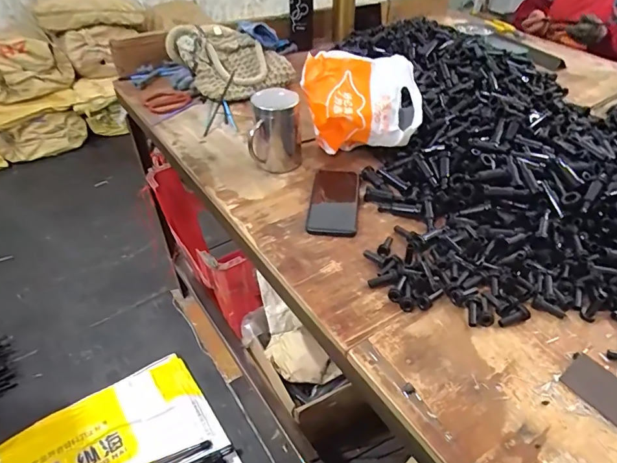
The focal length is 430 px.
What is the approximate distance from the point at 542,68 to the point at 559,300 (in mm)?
748

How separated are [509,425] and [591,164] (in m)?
0.421

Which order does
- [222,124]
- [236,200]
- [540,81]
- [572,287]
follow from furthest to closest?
[540,81]
[222,124]
[236,200]
[572,287]

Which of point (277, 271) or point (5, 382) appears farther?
point (5, 382)

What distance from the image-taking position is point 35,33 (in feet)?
6.557

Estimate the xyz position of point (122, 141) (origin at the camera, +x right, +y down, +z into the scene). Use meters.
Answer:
(-0.949, -0.457, 2.239)

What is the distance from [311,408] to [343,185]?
0.525 metres

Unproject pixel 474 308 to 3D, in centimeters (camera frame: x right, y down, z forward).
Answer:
(20.1, 9.4, 50.7)

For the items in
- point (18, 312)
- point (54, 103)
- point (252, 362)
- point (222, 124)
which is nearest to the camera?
point (222, 124)

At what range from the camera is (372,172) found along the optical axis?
71.3cm

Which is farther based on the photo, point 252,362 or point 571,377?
point 252,362

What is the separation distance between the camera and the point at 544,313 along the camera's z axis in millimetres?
509

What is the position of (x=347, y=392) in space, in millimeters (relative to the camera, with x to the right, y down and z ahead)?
(89, 370, 971)

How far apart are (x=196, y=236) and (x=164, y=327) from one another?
0.327 meters

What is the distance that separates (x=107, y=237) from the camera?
161.7cm

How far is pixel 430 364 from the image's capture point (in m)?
0.459

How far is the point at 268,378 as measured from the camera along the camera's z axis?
1.023 m

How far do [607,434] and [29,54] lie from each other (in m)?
2.157

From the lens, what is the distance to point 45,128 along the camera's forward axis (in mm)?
1947

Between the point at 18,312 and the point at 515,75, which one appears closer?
the point at 515,75

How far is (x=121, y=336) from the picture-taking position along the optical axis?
1.418 metres

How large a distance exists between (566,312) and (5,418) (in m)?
1.390

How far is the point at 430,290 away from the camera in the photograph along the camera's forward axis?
0.522 m
